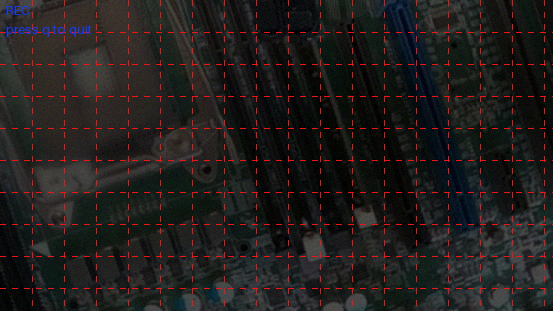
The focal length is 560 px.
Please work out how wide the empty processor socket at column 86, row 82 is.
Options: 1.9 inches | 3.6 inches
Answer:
1.9 inches
